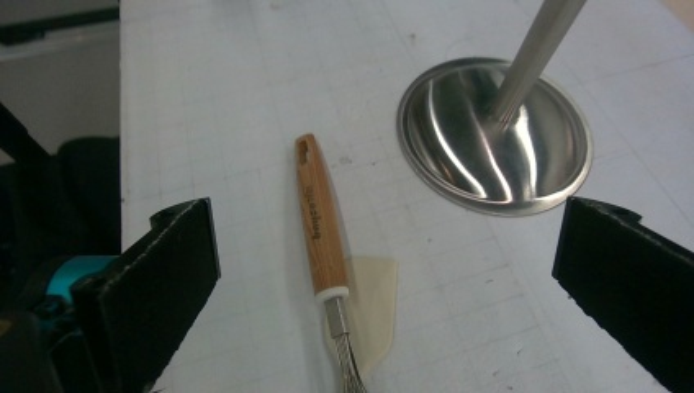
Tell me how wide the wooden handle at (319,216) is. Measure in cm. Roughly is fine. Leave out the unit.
2
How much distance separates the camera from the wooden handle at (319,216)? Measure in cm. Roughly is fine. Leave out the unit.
22
